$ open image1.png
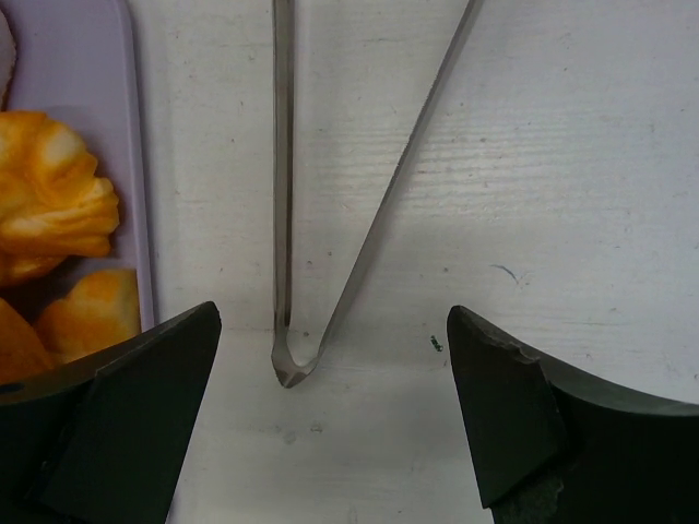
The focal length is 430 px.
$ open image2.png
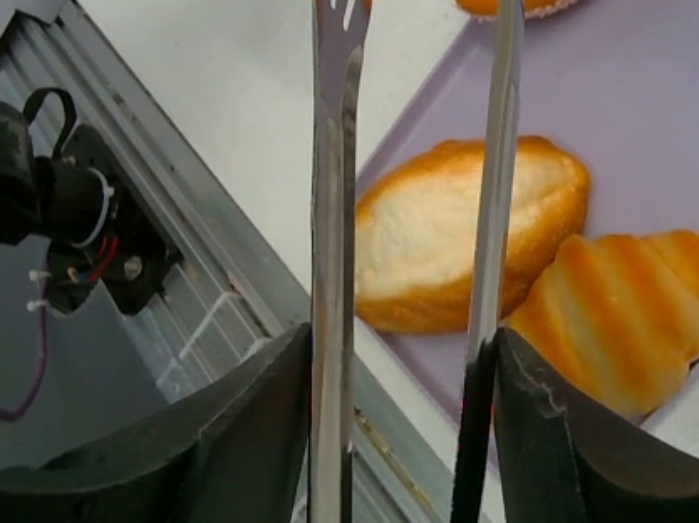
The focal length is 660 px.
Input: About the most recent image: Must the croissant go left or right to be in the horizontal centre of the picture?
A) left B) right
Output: A) left
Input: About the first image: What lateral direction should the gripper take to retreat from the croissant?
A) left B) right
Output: B) right
